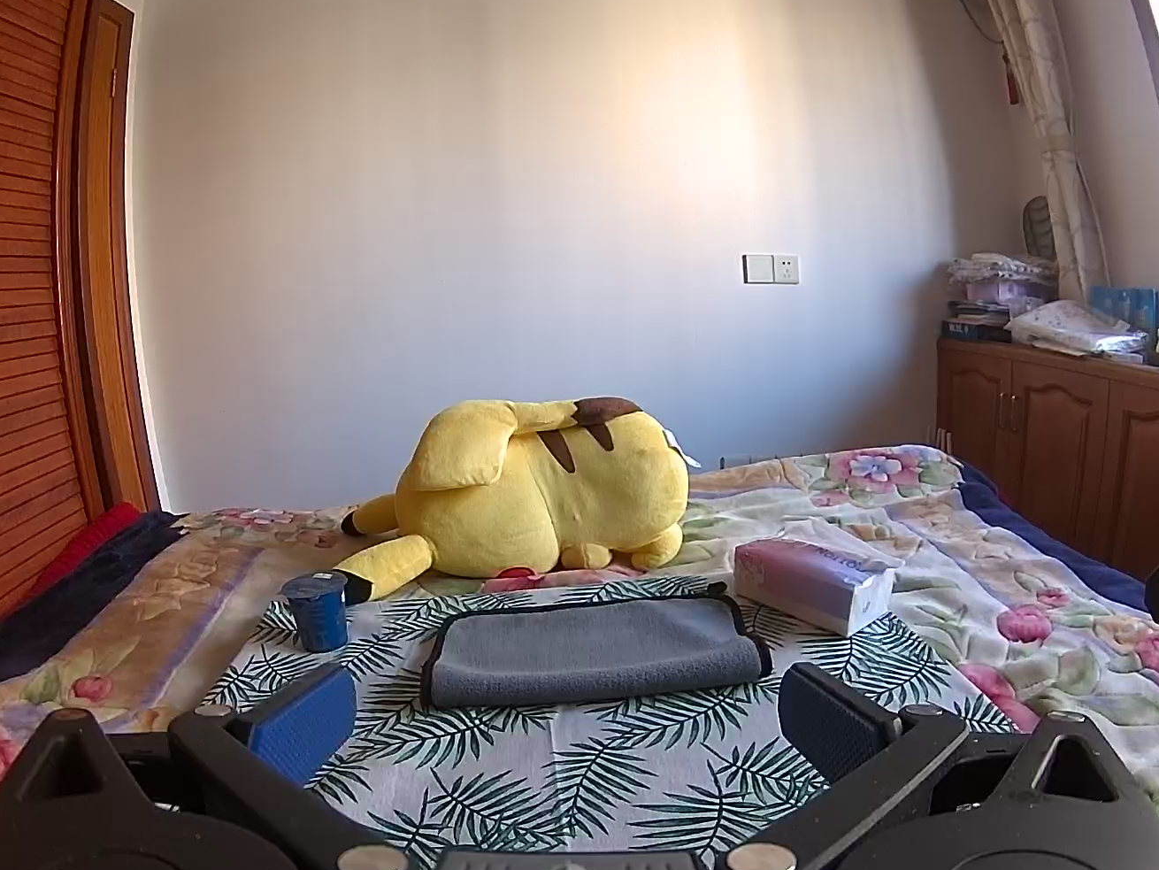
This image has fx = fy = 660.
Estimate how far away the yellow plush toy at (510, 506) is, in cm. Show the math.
Physical span: about 21.4 cm
Edge pixels: (499, 401), (517, 567)
Span in the image = sqrt((517 - 499)^2 + (567 - 401)^2) = 167 px
Depth = focal length * physical span / span in the image = 660 * 21.4 / 167 = 84.6 cm
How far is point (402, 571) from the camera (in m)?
0.761
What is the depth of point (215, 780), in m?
0.073
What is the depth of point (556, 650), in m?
0.588
